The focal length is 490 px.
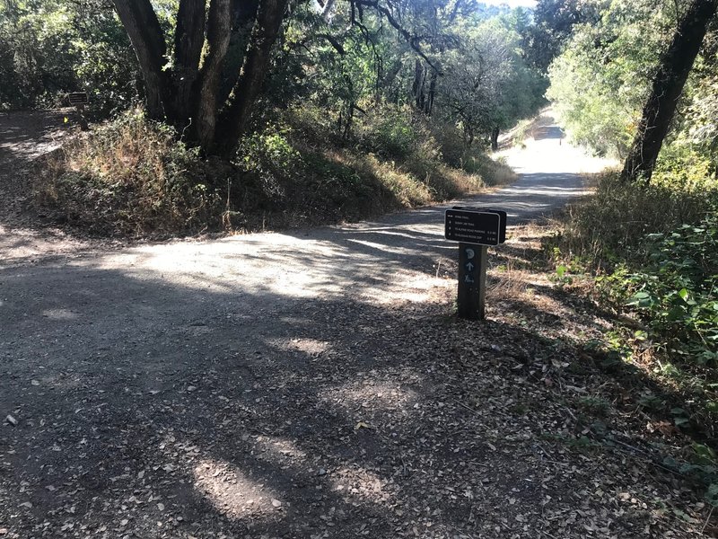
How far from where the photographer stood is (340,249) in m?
8.04

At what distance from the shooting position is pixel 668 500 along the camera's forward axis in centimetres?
279

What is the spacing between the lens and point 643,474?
9.74 feet

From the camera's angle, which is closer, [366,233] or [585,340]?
[585,340]

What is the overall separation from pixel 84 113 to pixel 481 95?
26167 mm

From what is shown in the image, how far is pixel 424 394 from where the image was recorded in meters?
3.52

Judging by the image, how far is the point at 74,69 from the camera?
1262 centimetres

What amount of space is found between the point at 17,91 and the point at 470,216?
57.4 ft

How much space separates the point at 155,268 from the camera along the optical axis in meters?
6.29

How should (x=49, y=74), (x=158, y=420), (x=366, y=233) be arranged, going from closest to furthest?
1. (x=158, y=420)
2. (x=366, y=233)
3. (x=49, y=74)

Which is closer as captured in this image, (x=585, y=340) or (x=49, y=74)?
(x=585, y=340)

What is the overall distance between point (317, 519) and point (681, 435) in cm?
281

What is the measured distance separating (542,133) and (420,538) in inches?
3111

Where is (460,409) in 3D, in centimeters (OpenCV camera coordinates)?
(70, 97, 338)

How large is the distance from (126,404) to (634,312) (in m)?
5.29

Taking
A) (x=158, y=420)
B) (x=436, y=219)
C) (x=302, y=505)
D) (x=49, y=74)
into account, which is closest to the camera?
(x=302, y=505)

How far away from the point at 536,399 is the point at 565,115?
141ft

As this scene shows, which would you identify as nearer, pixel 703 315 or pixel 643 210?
pixel 703 315

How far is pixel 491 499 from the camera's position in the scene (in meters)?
2.64

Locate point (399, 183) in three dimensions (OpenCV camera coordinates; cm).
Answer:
(126, -264, 1502)

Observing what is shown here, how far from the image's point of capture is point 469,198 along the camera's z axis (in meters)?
17.4

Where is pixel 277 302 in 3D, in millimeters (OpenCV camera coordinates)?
(-863, 348, 5191)

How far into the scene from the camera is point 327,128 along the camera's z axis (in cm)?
1692
